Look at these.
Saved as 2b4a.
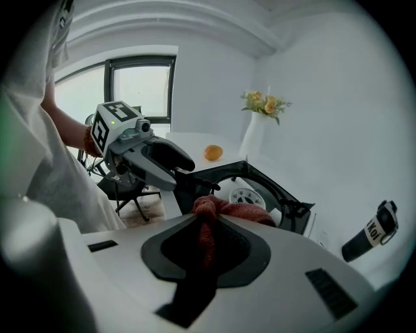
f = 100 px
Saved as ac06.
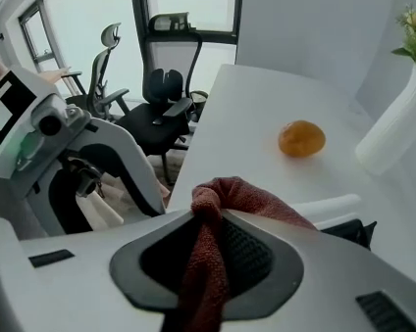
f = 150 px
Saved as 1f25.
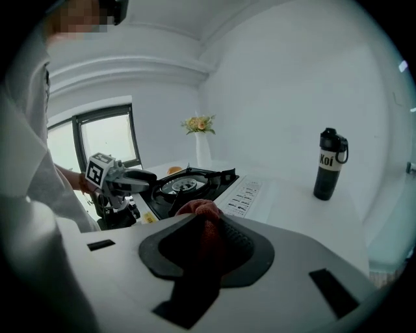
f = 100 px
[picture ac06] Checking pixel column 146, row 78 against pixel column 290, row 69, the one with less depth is pixel column 290, row 69.
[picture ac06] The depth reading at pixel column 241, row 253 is 0.090 meters.
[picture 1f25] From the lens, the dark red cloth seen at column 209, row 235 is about 0.084 meters away.
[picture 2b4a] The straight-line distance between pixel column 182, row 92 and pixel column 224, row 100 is 0.565 meters.
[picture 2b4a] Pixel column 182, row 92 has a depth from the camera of 0.976 meters.
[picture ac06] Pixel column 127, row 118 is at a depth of 1.011 meters.
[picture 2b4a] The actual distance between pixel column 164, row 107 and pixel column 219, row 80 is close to 0.850 meters.
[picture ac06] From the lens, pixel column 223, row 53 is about 1.077 meters away.
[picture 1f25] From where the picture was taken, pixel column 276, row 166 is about 0.859 meters away.
